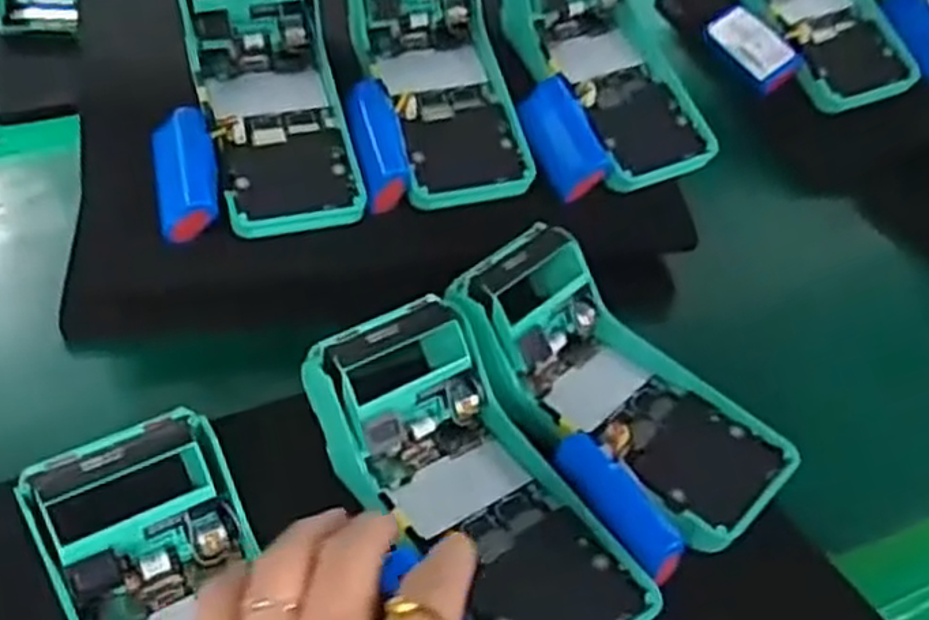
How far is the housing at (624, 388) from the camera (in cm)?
44.2
